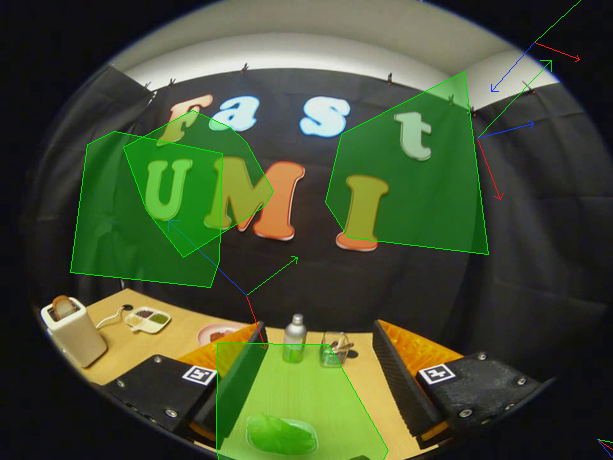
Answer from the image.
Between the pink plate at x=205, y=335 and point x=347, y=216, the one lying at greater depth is point x=347, y=216.
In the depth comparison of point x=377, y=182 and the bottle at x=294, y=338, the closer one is the bottle at x=294, y=338.
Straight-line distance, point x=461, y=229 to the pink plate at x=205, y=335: 104.8 cm.
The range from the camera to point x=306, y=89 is 73.1 cm.
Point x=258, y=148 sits 73.1 cm from the camera.
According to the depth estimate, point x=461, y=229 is 70.7 cm from the camera.
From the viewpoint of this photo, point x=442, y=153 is 70.9 cm away.
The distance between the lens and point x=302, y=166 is 72.1 cm.
